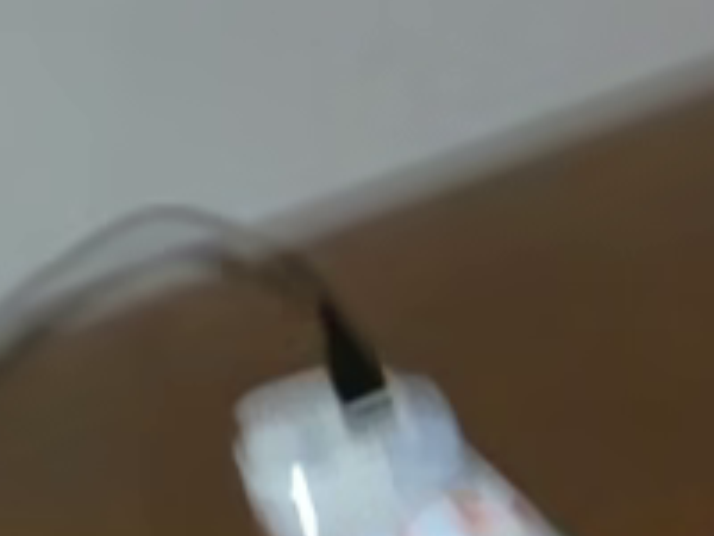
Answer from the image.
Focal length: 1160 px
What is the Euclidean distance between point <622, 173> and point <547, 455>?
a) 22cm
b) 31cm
a) 22cm
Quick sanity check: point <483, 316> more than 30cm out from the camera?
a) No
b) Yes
b) Yes
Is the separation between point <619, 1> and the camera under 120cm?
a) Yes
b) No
a) Yes
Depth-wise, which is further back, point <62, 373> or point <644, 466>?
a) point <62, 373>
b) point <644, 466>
a) point <62, 373>
